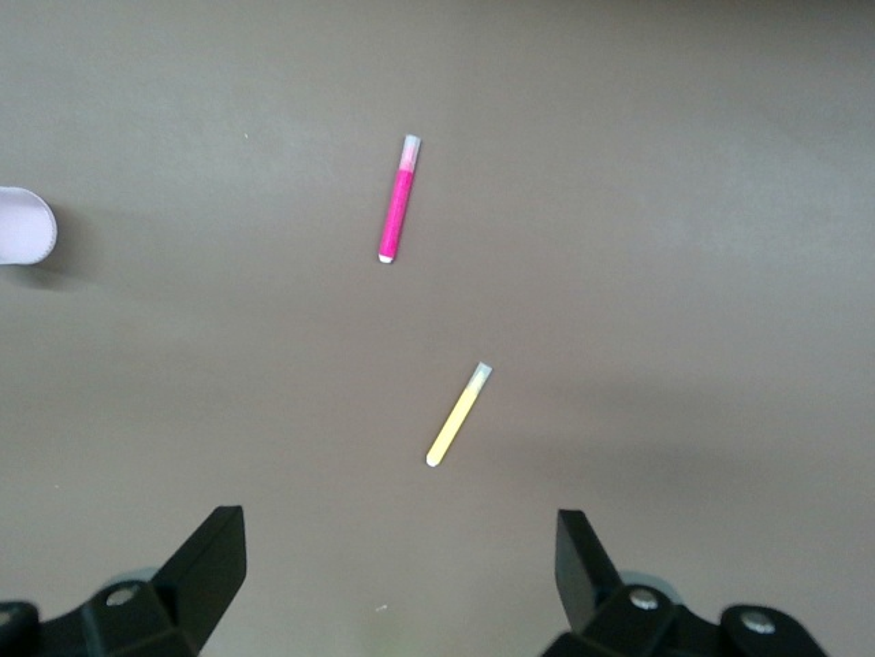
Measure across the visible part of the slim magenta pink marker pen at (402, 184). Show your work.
Real span: about 13.5 cm
Edges: (385, 261), (414, 136)
Apparent span = sqrt((414 - 385)^2 + (261 - 136)^2) = 128 px
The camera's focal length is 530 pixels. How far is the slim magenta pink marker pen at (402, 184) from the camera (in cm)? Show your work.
Distance = focal length * real span / apparent span = 530 * 13.5 / 128 = 55.9 cm
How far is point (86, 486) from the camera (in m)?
0.626
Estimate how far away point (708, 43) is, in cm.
53.6
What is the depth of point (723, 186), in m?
0.559
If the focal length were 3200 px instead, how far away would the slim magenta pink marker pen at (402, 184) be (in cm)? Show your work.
Distance = focal length * real span / apparent span = 3200 * 13.5 / 128 = 337.5 cm
